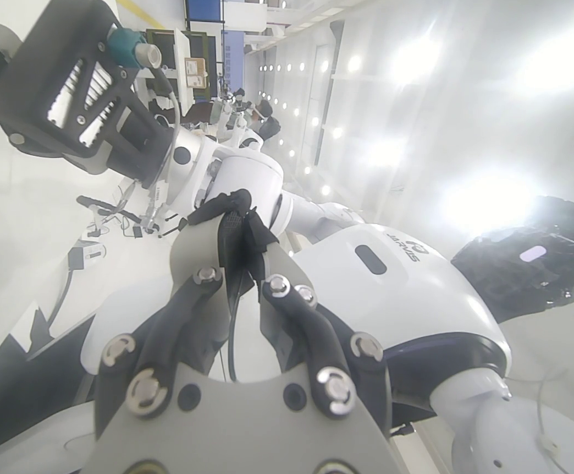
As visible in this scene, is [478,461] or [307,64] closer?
[478,461]

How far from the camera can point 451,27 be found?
3458 millimetres

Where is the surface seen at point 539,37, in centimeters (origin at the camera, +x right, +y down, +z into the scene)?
(257.2, -208.9, 288.3)

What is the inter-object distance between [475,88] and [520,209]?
155.7cm

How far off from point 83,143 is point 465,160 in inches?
166.88

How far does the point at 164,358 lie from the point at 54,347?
0.678 m

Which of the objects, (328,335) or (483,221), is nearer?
(328,335)

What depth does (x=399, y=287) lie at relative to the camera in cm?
39.0

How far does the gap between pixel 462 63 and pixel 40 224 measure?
4.601 metres

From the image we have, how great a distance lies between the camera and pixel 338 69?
201.08 inches

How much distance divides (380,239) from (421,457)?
14.554ft

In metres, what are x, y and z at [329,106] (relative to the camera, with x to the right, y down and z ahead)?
(0.880, -2.883, 5.438)

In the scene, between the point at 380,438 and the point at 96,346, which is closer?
the point at 380,438

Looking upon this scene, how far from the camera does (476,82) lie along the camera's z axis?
3324 millimetres

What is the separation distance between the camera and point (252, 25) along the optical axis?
4.522 metres

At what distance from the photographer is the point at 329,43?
5.218 m

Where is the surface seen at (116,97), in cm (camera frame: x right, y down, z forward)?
(-9.0, -7.4, 11.2)

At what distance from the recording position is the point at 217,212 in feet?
0.392

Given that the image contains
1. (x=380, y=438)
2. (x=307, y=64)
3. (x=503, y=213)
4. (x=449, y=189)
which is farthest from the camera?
(x=307, y=64)

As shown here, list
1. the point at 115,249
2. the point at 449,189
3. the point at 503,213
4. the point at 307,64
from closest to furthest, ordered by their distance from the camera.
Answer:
the point at 115,249, the point at 503,213, the point at 449,189, the point at 307,64

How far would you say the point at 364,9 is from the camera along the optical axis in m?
4.464

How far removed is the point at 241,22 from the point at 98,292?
537.9 centimetres

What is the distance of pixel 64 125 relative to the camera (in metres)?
0.090
